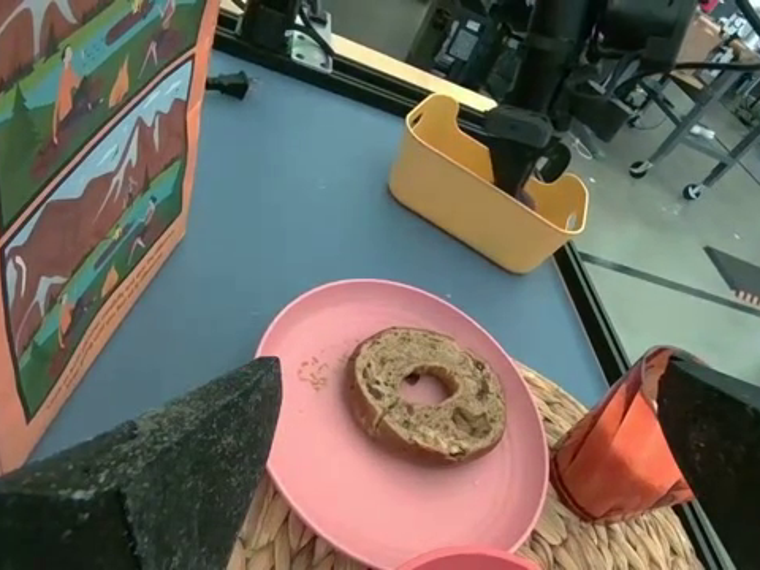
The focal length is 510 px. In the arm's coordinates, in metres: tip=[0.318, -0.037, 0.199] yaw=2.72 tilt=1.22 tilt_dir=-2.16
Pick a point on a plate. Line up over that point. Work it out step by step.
Plate: at (390, 507)
Where the gripper would land: below the picture
Error right in the picture ≈ 0.057 m
Error up in the picture ≈ 0.057 m
Picture right, in the arm's axes = (cos(yaw), sin(yaw)) = (cos(2.72), sin(2.72)) = (-0.912, 0.409)
Picture up, in the arm's axes = (-sin(yaw), cos(yaw)) = (-0.409, -0.912)
Move = error right × picture right + error up × picture up = 0.057 × (-0.912, 0.409) + 0.057 × (-0.409, -0.912) = (-0.075, -0.029) m
New position = tip + move = (0.318, -0.037) + (-0.075, -0.029) = (0.243, -0.066) m
Distance to move = √((-0.075)² + (-0.029)²) = 0.080 m
Lined up already (within 0.02 m)? 0.080 ≥ 0.02, so no
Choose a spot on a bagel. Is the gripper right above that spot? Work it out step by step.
Bagel: at (447, 433)
Where the gripper would land: below the picture
Error right in the picture ≈ 0.084 m
Error up in the picture ≈ 0.100 m
Picture right, in the arm's axes = (cos(yaw), sin(yaw)) = (cos(2.72), sin(2.72)) = (-0.912, 0.409)
Picture up, in the arm's axes = (-sin(yaw), cos(yaw)) = (-0.409, -0.912)
Move = error right × picture right + error up × picture up = 0.084 × (-0.912, 0.409) + 0.100 × (-0.409, -0.912) = (-0.118, -0.057) m
New position = tip + move = (0.318, -0.037) + (-0.118, -0.057) = (0.200, -0.094) m
Distance to move = √((-0.118)² + (-0.057)²) = 0.131 m
Lined up (within 0.02 m)? 0.131 ≥ 0.02, so no
